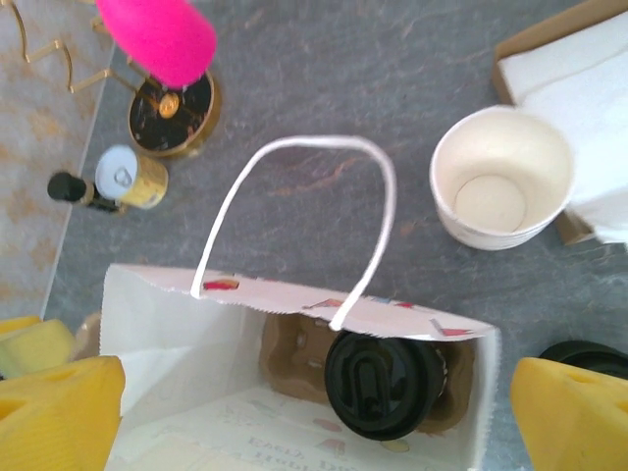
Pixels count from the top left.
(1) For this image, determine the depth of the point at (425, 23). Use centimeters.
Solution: 48.2 cm
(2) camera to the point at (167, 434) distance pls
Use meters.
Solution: 0.260 m
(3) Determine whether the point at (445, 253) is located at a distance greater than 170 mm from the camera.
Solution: yes
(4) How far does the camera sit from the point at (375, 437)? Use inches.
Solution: 10.9 in
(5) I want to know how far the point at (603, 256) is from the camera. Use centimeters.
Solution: 37.2 cm
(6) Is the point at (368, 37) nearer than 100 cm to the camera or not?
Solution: yes
